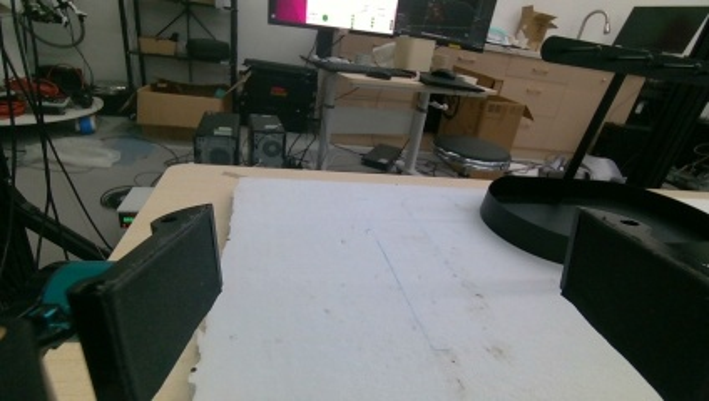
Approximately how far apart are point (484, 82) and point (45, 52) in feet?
10.642

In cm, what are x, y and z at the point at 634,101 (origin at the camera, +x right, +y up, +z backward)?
(230.1, 82.0, -296.1)

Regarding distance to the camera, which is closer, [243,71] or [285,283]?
[285,283]

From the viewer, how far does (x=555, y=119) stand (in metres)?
3.022

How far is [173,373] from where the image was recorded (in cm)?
19.9

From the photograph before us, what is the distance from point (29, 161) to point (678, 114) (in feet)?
9.475

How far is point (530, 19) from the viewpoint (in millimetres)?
2907

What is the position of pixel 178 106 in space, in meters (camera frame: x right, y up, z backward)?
(-1.133, 0.607, -2.318)

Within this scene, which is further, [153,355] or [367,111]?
[367,111]

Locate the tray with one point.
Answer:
(535, 221)

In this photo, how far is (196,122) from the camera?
2.374 metres

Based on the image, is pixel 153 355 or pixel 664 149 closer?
pixel 153 355

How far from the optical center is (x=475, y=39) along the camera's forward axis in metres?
1.811

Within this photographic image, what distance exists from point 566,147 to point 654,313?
11.845 ft

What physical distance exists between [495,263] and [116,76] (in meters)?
3.321

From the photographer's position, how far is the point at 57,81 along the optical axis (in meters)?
2.525

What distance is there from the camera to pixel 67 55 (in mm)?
2671

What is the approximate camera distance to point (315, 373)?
205mm
